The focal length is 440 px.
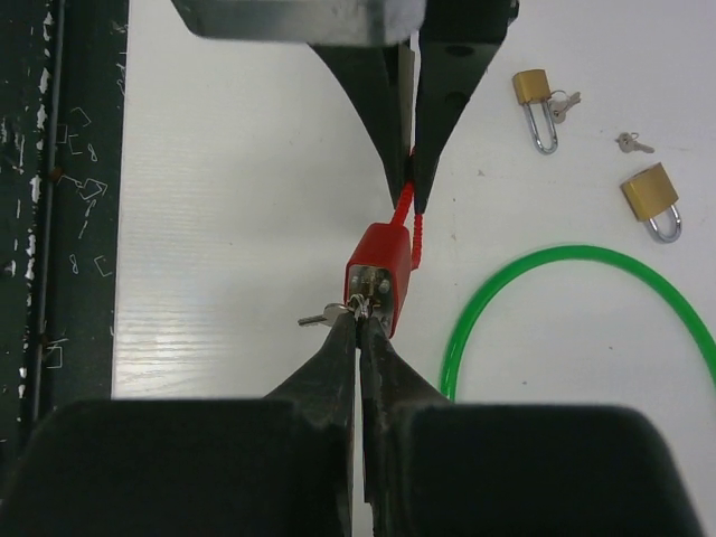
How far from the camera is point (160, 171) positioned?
287 millimetres

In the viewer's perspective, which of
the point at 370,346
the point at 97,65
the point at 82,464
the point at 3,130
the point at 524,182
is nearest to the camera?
the point at 82,464

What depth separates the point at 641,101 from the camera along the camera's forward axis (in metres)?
0.43

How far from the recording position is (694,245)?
0.42 m

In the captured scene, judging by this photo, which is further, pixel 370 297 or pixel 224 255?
pixel 224 255

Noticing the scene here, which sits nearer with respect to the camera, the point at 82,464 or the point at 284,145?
the point at 82,464

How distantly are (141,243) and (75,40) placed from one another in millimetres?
151

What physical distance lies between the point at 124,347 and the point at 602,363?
367 mm

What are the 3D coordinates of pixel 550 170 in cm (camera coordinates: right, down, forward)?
(16.6, -9.0, 38.2)

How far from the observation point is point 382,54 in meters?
0.12

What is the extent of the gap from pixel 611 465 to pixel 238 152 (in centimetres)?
30.7

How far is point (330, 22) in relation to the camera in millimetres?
65

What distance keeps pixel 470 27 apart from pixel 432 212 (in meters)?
0.24

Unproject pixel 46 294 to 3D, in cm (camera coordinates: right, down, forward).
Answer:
(-19.8, 1.3, 27.2)

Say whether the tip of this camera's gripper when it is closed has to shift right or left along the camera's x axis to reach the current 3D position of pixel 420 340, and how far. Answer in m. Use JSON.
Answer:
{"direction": "right", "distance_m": 0.044}

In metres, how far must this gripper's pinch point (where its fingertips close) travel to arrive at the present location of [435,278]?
0.19

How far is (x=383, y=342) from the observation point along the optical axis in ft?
0.38

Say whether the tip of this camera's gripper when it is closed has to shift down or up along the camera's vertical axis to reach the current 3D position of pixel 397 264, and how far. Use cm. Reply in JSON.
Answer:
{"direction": "up", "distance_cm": 2.2}

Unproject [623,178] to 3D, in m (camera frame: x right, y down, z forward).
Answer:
(0.245, -0.089, 0.407)

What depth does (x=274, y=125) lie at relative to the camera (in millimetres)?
313

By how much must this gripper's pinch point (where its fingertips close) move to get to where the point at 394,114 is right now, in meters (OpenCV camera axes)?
(0.012, -0.075, 0.007)

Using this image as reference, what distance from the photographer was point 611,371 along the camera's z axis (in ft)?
1.22

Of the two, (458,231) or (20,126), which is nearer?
(20,126)

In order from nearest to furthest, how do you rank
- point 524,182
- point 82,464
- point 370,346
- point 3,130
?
point 82,464, point 370,346, point 3,130, point 524,182

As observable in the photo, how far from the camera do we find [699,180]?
43.7 centimetres

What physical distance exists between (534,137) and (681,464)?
317 mm

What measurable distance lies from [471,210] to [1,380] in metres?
0.33
